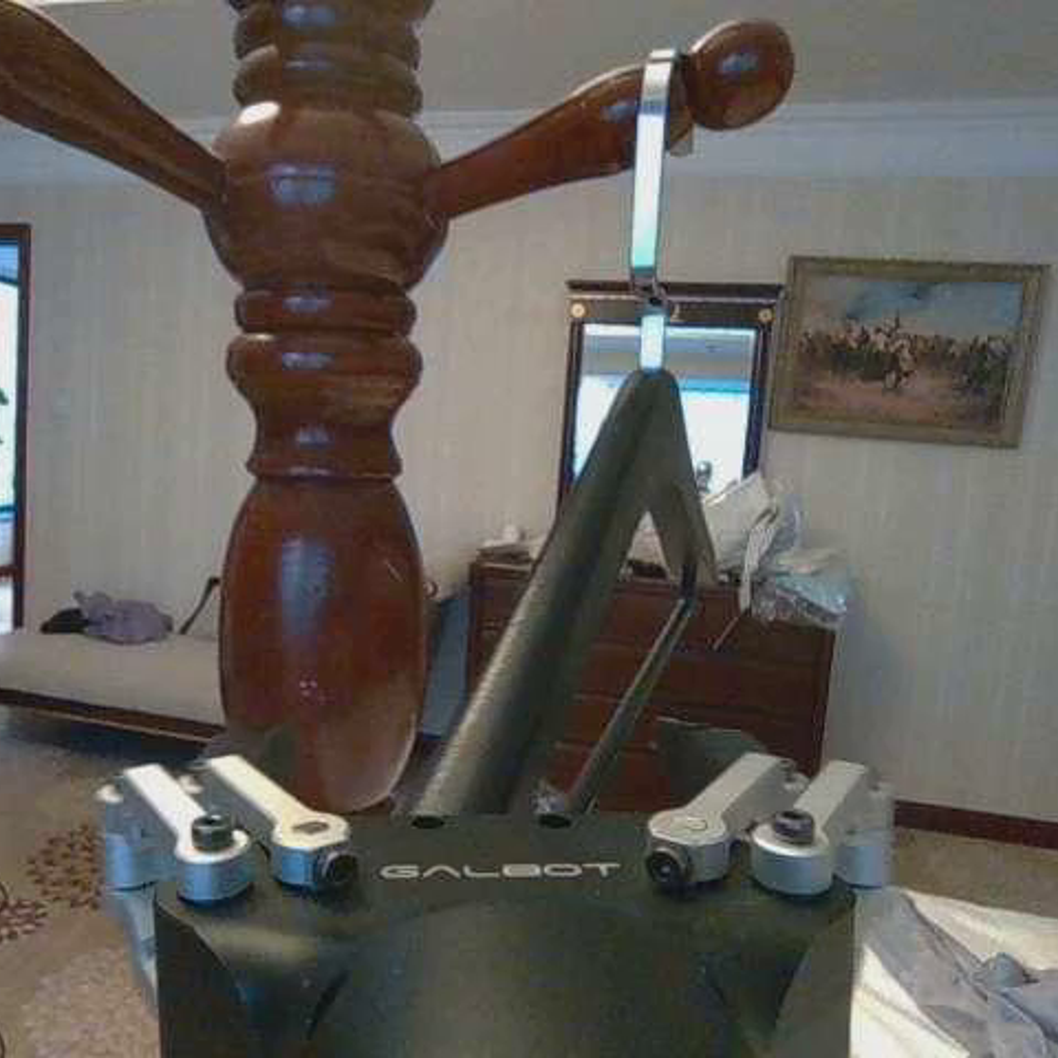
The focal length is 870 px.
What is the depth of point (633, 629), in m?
2.83
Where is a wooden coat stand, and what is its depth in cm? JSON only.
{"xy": [327, 199], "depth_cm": 27.8}
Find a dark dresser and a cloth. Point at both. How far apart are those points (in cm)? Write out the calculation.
Dark dresser: at (743, 673), depth ≈ 275.2 cm
Cloth: at (117, 618), depth ≈ 347.0 cm
Gap across the image ≈ 224.5 cm
Depth gap = 347.0 - 275.2 = 71.8 cm
Straight-line distance = √(gap across the image² + depth gap²) = √(224.5² + 71.8²) = 235.7 cm
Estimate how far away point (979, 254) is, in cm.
293.5
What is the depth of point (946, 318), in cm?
297.4
